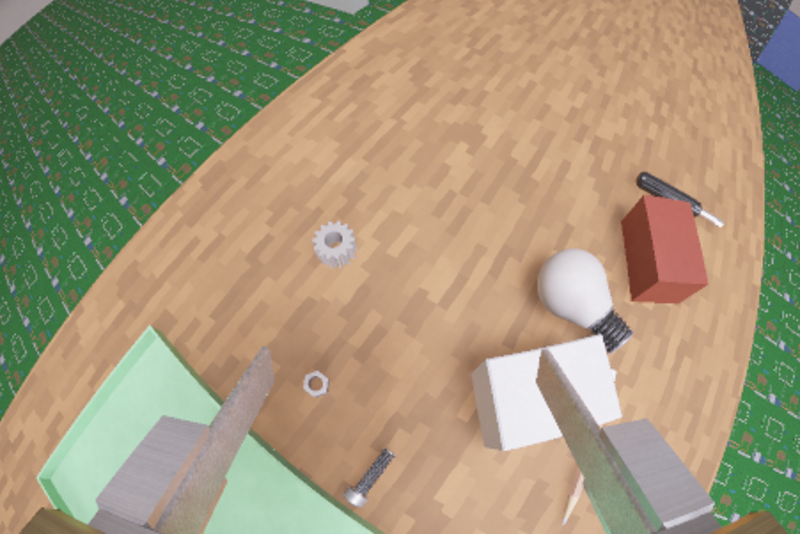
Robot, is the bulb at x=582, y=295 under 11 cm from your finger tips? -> No.
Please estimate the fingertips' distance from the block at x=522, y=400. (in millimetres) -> 106 mm.
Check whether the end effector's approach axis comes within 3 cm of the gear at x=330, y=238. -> No.
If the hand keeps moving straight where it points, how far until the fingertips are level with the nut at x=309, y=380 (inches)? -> 4.3 in.
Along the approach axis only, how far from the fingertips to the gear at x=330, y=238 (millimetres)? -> 180 mm.
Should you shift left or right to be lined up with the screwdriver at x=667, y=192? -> Right.
